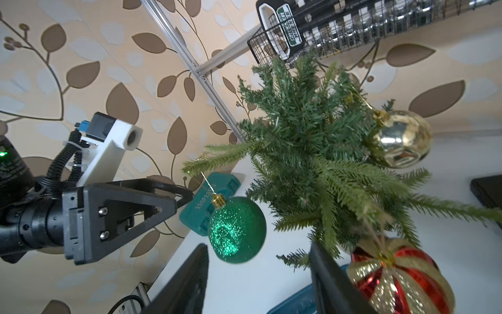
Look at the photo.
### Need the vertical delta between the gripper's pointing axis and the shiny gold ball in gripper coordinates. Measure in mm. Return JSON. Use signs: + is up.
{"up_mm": 23}

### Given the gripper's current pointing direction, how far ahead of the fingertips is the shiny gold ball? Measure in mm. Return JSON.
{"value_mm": 95}

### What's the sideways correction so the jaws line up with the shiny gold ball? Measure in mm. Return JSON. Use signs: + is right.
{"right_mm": 138}

